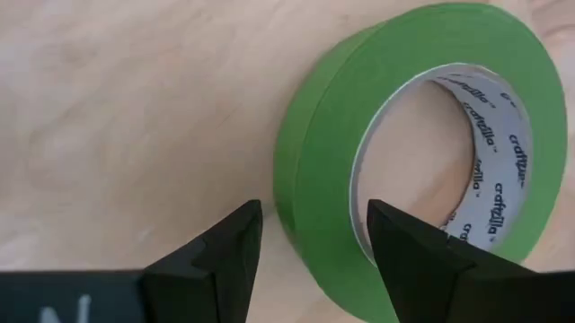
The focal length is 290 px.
Prompt: Does the green tape roll lie on the left-hand or right-hand side of the gripper?
Response: right

Prompt: Relative to the claw's center line in the wrist camera, how far up or down is the green tape roll, in cm? Count up as positive.
Response: 6.0

